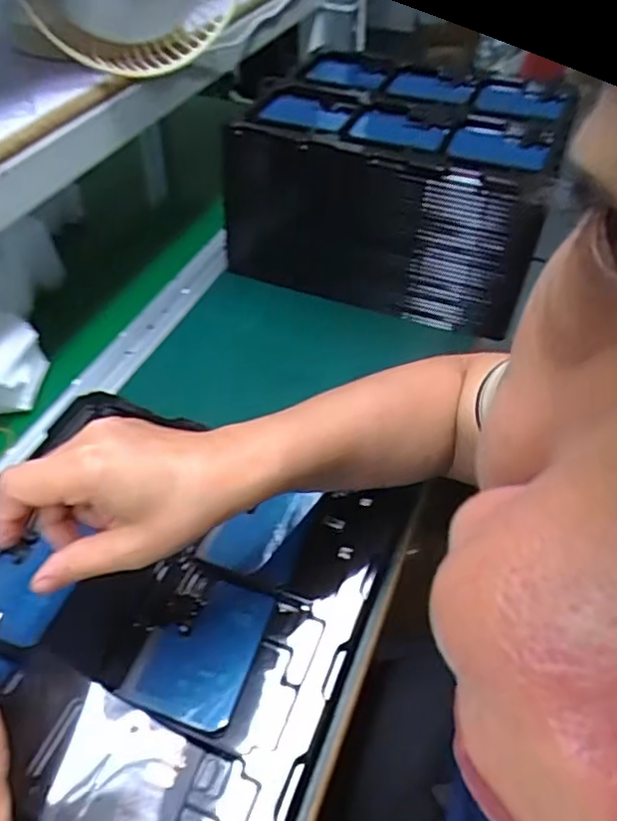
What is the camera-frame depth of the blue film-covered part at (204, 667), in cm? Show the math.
Opposite edges: (226, 584), (171, 722)
True span across the line of sight ≈ 9.5 cm
Span in pixels = √((226 − 171)² + (722 − 584)²) = 149 px
Focal length ≈ 650 px
Depth = focal length × true span ÷ span in pixels = 650 × 9.5 ÷ 149 = 41.4 cm
